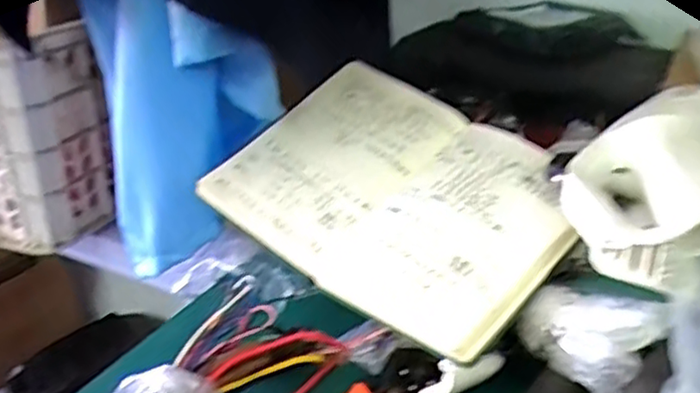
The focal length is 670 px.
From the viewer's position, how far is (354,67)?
671mm

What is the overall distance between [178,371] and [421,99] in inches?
13.16

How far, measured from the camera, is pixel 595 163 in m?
0.504

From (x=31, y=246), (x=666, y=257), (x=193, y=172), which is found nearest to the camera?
(x=666, y=257)

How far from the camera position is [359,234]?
1.753 ft

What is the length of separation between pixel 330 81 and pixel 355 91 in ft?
0.090

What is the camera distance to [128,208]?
67.8cm

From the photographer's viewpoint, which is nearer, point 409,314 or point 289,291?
point 409,314

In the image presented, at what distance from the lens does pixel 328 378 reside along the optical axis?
49.4 cm

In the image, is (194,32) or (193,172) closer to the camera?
(194,32)

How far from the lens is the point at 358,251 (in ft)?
1.700

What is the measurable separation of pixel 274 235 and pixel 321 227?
0.135ft

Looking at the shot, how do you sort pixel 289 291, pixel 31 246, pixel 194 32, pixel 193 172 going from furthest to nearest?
pixel 31 246 > pixel 193 172 > pixel 289 291 > pixel 194 32

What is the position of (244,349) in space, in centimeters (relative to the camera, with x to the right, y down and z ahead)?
(-7.2, 10.4, 45.6)

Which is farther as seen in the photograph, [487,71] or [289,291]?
[487,71]

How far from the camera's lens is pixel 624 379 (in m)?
0.423

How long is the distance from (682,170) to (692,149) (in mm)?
27

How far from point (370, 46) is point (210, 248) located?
0.260 metres

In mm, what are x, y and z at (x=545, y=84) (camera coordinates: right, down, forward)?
(235, -135, 811)

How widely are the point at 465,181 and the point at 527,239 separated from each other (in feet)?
0.251

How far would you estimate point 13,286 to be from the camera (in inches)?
53.25

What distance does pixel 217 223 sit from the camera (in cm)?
64.1

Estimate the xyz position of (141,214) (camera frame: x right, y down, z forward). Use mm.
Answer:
(-202, 17, 655)
